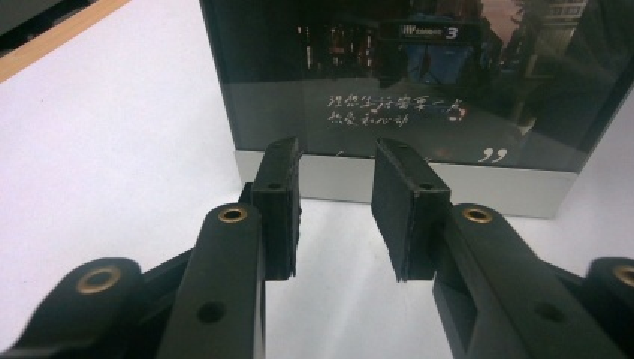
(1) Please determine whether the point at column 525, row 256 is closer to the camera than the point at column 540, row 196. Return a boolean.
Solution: True
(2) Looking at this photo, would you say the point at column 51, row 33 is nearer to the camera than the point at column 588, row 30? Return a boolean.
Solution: False
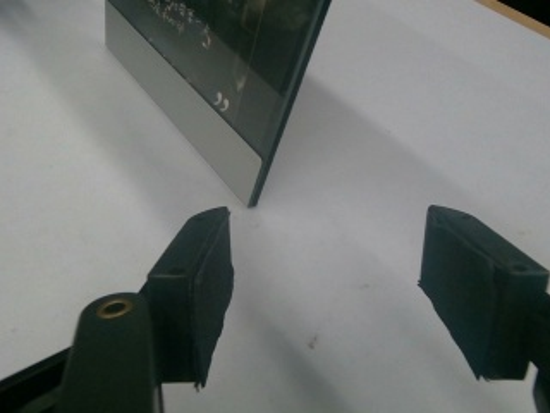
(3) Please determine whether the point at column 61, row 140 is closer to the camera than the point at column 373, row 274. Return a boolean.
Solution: False
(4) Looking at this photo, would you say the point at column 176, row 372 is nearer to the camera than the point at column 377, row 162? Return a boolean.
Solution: True
